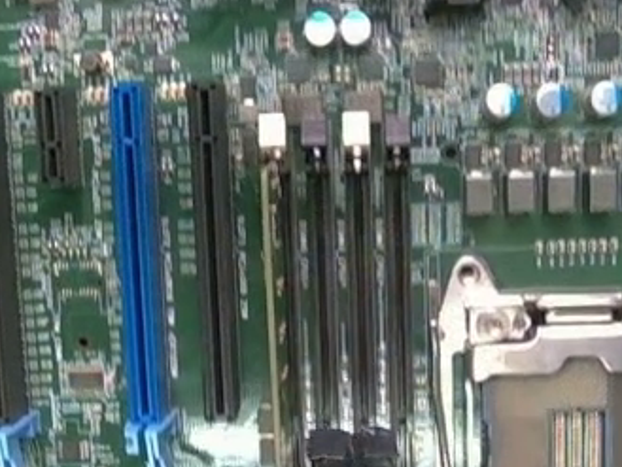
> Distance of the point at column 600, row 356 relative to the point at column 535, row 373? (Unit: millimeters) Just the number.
17
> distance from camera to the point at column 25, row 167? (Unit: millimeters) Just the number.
205
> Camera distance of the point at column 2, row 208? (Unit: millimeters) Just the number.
203
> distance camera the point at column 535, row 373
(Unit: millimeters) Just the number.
197
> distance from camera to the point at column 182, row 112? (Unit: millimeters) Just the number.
200
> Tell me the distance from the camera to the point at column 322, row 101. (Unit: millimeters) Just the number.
194
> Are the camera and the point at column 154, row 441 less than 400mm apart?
yes
